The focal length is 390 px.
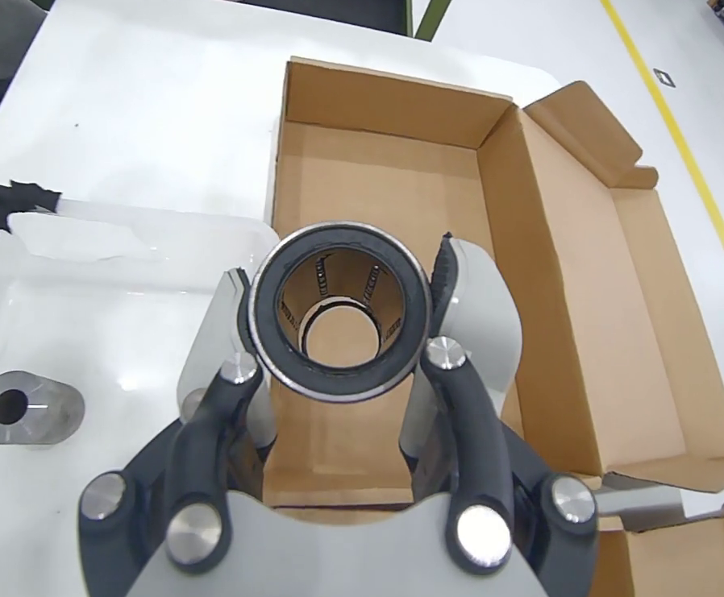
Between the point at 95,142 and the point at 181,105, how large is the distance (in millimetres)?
81

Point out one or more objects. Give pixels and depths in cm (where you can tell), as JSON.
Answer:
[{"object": "black-rimmed cylindrical bearing", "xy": [339, 318]}, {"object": "short steel bushing", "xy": [23, 409], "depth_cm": 20.9}]

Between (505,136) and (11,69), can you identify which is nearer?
(505,136)

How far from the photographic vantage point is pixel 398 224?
349 millimetres

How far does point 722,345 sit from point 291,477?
5.470 ft

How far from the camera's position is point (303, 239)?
0.113m

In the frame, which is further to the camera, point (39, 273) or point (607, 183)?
point (607, 183)

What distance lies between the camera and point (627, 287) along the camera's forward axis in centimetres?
39.9

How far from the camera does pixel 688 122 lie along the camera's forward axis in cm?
176.5

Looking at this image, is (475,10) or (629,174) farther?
(475,10)

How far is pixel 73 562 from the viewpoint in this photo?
0.224 metres

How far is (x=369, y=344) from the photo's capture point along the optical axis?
30.8 centimetres

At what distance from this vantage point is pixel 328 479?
0.825ft

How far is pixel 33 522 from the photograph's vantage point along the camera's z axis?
224 mm

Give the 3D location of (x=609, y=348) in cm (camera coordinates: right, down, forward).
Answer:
(19.3, 4.0, 30.2)

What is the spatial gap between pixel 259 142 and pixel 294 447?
0.265m

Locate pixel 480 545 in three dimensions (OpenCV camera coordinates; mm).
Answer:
(17, 36, 57)

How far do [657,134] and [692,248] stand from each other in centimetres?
59.1
